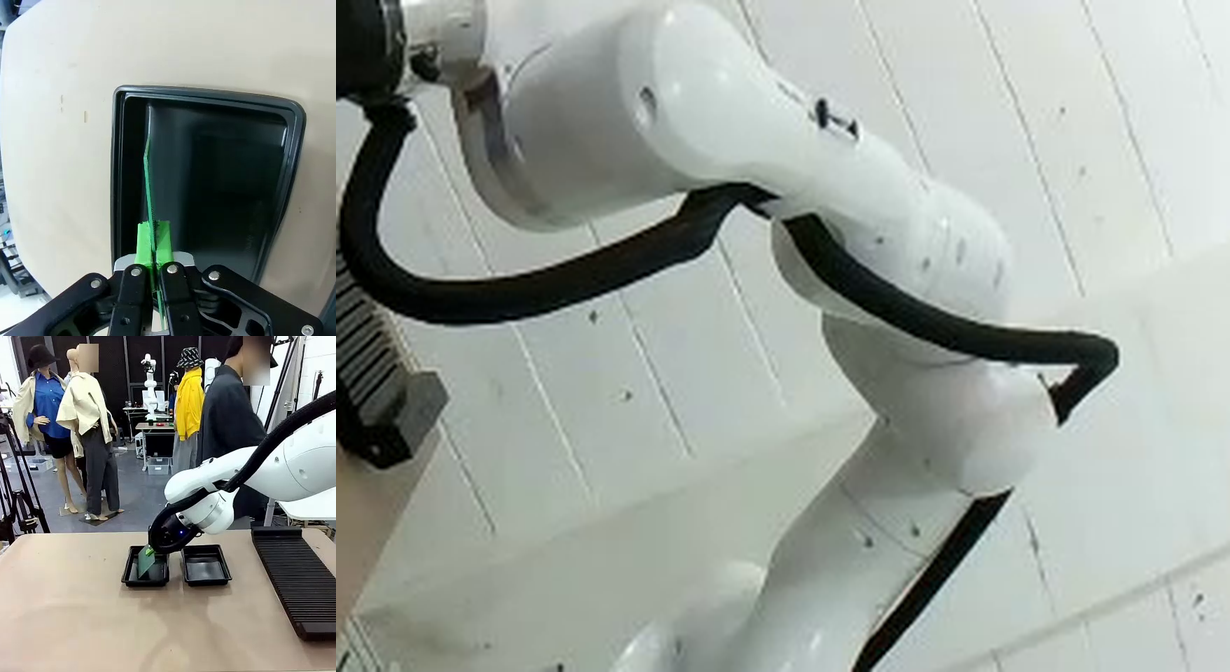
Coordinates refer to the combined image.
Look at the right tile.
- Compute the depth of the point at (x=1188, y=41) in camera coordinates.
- Around 2.10 m
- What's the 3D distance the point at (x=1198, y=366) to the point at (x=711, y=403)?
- Around 0.89 m
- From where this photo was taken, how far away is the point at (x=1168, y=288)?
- Around 2.14 m
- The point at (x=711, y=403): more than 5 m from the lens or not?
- No
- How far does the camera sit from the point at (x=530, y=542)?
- Around 2.13 m
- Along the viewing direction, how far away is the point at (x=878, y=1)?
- Around 2.05 m
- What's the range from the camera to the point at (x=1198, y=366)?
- Around 2.16 m
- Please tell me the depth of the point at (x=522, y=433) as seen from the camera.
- Around 2.11 m
